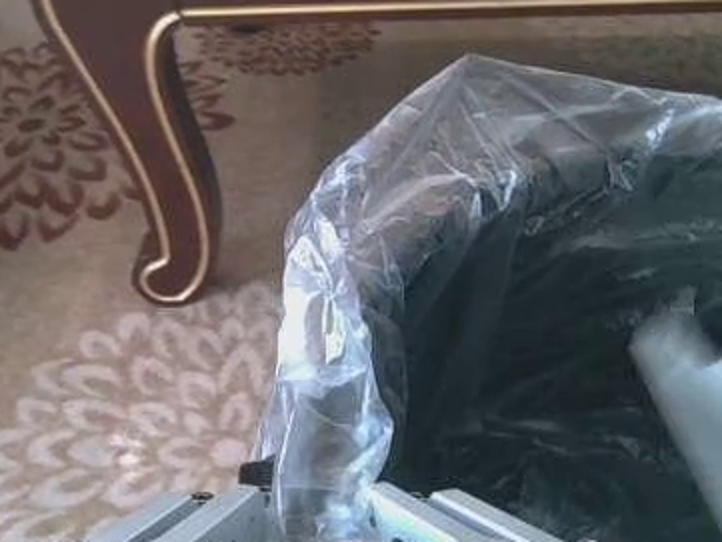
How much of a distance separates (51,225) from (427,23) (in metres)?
0.763

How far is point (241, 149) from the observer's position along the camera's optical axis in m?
1.072

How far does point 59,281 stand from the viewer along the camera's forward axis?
859mm

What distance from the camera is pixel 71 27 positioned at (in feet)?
2.069

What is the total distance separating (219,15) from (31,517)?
44.2 centimetres

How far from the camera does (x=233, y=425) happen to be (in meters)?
0.707

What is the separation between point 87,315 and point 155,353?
0.102 meters

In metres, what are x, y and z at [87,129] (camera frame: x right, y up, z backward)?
(-0.398, 0.207, -1.112)

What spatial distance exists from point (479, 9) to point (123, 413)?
466 millimetres

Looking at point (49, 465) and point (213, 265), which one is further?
point (213, 265)

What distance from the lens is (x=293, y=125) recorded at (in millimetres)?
1125

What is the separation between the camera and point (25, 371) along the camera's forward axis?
0.752 meters

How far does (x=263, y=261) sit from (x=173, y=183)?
0.600ft

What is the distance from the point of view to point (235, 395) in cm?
73.5

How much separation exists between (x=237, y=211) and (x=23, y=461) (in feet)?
1.349

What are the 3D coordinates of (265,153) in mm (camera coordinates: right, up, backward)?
(-131, 160, -1067)

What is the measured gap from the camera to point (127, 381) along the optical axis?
0.745 metres

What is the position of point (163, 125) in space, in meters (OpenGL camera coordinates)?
(-0.177, 0.131, -0.694)

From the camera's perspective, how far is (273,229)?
93.5cm
